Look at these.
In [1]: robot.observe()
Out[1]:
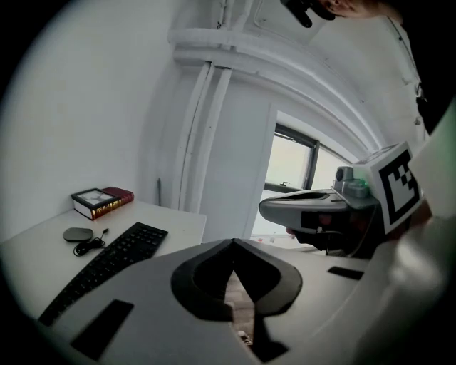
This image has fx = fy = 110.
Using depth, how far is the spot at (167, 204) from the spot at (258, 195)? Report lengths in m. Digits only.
0.956
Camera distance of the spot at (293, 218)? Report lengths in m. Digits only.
0.095
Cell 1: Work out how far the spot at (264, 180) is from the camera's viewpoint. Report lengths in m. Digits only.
1.082
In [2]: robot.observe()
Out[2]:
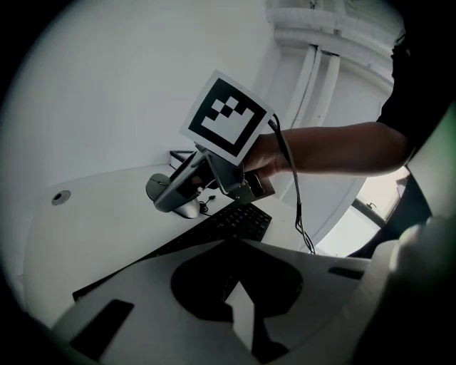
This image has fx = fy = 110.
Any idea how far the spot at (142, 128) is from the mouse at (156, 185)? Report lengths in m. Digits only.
0.315
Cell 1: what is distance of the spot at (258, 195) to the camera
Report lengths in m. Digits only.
1.101
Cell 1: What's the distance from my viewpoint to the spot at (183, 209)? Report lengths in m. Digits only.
0.877
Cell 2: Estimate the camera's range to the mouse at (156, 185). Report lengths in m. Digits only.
0.152
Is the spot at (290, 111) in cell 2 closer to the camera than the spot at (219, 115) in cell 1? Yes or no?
Yes
